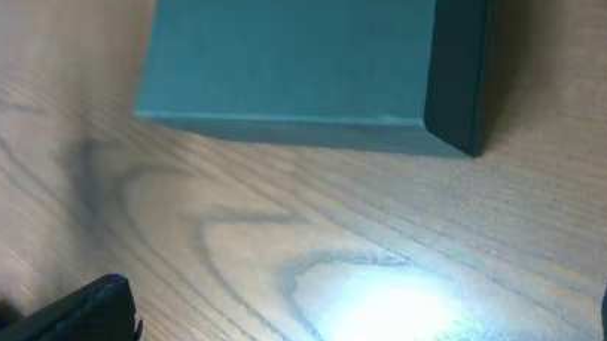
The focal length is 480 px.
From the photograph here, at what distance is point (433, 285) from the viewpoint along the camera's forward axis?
0.272m

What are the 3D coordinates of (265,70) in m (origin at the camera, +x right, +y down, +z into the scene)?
(-0.019, -0.053, 0.255)

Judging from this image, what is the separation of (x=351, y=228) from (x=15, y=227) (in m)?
0.418

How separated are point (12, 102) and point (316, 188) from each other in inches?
17.87

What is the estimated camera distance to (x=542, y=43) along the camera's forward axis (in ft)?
0.823

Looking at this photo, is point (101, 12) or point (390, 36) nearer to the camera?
point (390, 36)

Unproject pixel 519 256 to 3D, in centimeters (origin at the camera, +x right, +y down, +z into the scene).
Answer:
(11.4, 4.6, 24.6)

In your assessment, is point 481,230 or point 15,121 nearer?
point 481,230

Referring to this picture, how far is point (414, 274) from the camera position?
280mm

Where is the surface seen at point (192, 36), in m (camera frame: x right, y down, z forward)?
(-0.065, -0.081, 0.293)

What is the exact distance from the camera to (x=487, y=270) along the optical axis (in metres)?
0.255

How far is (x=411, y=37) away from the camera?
0.208 meters

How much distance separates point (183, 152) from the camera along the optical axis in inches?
16.28

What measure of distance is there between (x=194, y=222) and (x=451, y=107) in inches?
9.42

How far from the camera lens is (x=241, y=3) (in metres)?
0.273

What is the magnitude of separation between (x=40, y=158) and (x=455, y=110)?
0.474 m

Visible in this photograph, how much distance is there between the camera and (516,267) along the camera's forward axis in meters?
0.246

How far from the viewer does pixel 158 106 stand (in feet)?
0.994

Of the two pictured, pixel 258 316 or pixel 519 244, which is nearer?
pixel 519 244

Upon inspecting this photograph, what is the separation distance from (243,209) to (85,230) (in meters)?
0.196

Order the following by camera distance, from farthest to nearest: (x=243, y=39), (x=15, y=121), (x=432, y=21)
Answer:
(x=15, y=121) > (x=243, y=39) > (x=432, y=21)

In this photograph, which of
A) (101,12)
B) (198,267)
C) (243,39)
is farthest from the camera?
(101,12)

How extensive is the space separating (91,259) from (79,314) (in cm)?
41.4
